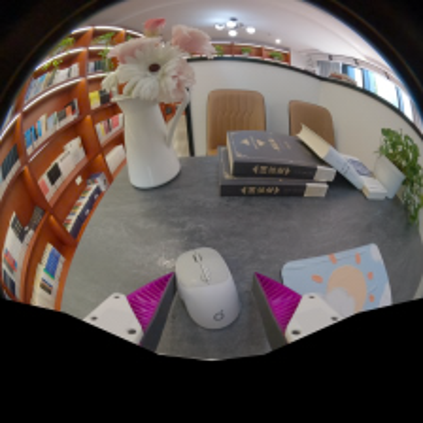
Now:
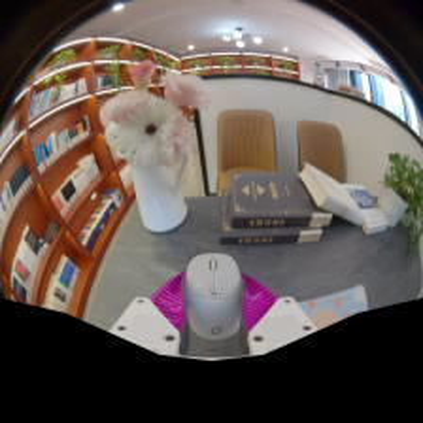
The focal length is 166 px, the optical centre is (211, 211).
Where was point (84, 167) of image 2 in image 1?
[70, 150]
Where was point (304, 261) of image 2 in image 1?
[315, 214]
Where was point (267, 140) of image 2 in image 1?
[257, 119]
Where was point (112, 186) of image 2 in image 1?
[97, 170]
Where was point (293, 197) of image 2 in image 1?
[295, 151]
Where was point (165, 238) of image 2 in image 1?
[155, 194]
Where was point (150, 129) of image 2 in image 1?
[153, 67]
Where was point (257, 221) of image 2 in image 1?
[261, 169]
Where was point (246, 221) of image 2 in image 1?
[249, 168]
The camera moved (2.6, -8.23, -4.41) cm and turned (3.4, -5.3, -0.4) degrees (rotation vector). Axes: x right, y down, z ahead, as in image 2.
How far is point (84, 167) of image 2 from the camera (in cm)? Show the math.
Same point in image 1: (70, 150)
Lens distortion: too large to triangulate
Estimated depth ≈ 116.1 cm
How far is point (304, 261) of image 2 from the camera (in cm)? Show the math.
Same point in image 1: (315, 214)
Lens distortion: too large to triangulate
Estimated depth ≈ 29.7 cm
